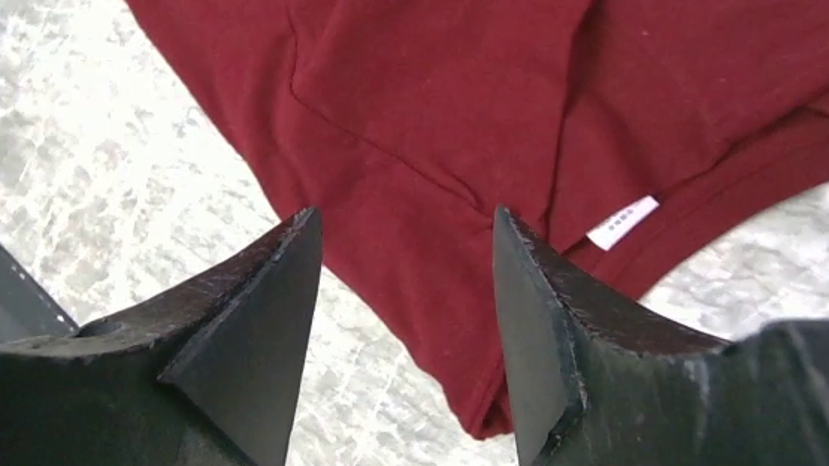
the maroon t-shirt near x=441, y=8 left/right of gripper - Right.
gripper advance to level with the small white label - 5.5 cm.
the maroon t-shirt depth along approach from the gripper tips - 15.4 cm.
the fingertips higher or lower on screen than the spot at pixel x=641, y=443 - Higher.
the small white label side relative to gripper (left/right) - Right.
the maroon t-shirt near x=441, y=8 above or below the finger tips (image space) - Above.
